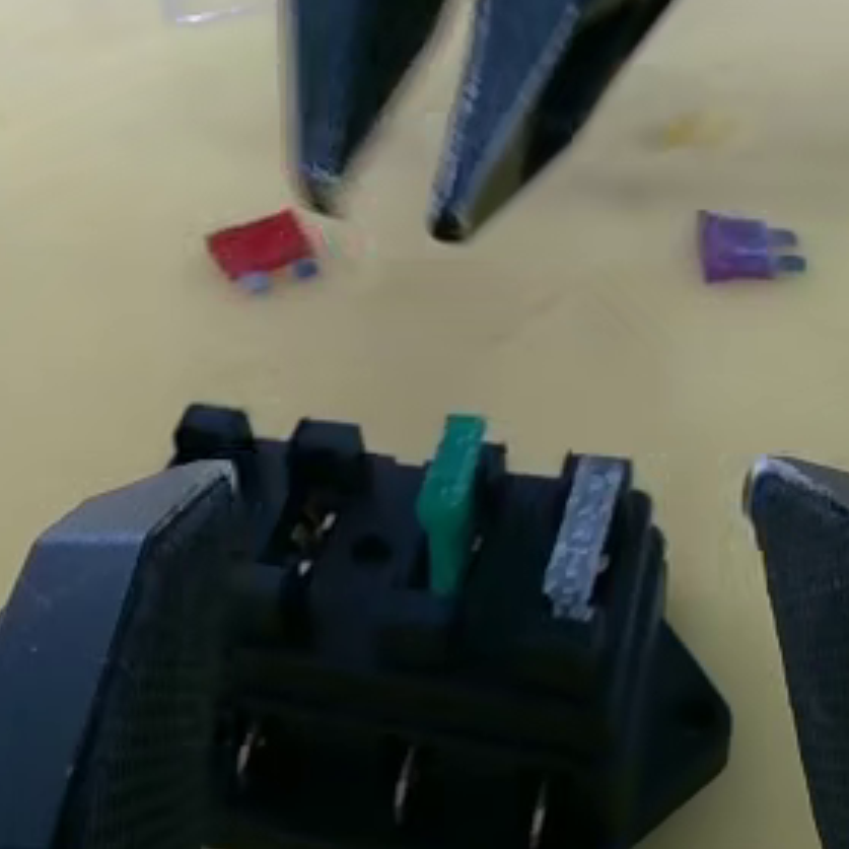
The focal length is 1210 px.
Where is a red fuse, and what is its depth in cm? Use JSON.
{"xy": [263, 244], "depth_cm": 23.8}
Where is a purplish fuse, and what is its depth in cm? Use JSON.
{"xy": [740, 244], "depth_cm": 22.8}
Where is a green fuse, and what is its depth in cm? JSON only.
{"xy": [454, 506], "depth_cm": 12.9}
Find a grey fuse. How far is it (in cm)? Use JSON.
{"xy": [588, 540], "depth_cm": 12.9}
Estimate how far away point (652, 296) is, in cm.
22.1
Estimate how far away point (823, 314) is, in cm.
21.2
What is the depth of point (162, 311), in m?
0.231
